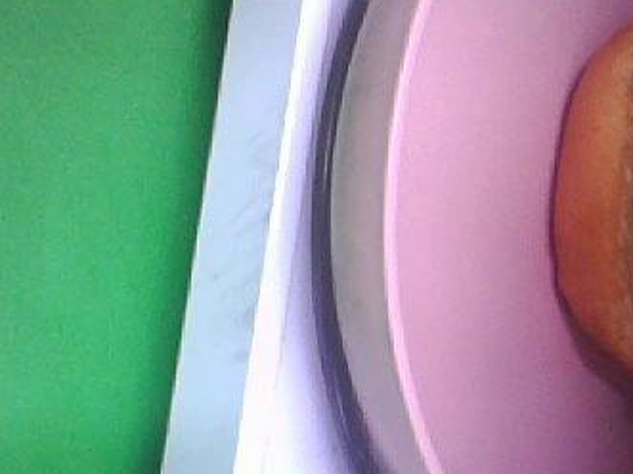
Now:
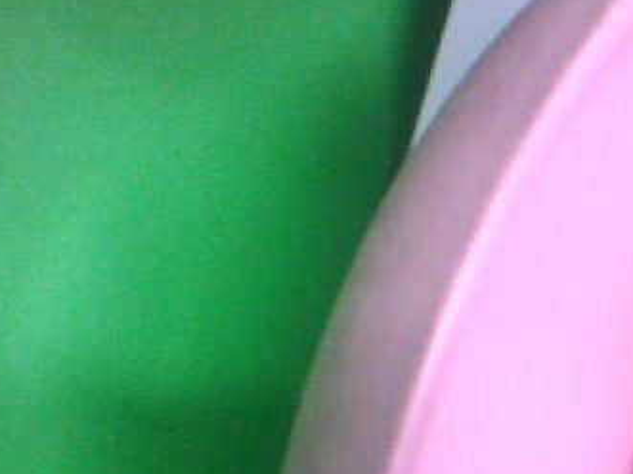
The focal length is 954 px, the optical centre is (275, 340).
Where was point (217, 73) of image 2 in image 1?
[61, 33]
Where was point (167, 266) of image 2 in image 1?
[41, 192]
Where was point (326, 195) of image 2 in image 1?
[167, 129]
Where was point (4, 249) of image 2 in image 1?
out of view
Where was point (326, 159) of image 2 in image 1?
[163, 99]
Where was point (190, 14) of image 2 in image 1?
out of view
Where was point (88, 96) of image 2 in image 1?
out of view
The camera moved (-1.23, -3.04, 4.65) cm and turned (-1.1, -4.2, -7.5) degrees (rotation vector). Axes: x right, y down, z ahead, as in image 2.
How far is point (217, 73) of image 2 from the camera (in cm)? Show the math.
Same point in image 1: (61, 33)
Lens distortion: small
Without the rotation = (61, 33) rotated by (1.1, 4.2, 7.5) degrees = (175, -4)
Disparity in y = -4 − 73 = -77 px
Pixels from centre = -4 − 340 = -344 px
Depth = (focal length × move down − pixels from centre × move ahead) / disparity = (954 × (-3.04) − (-344) × 4.65) / (-77) = (-2900.16 − (-1599.6)) / (-77) = -1300.56 / (-77) = 16.9 cm
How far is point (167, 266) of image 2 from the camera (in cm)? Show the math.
Same point in image 1: (41, 192)
Lens distortion: small
Without the rotation = (41, 192) rotated by (1.1, 4.2, 7.5) degrees = (135, 151)
Disparity in y = 151 − 266 = -115 px
Pixels from centre = 151 − 340 = -189 px
Depth = (focal length × move down − pixels from centre × move ahead) / disparity = (954 × (-3.04) − (-189) × 4.65) / (-115) = (-2900.16 − (-878.85)) / (-115) = -2021.31 / (-115) = 17.6 cm
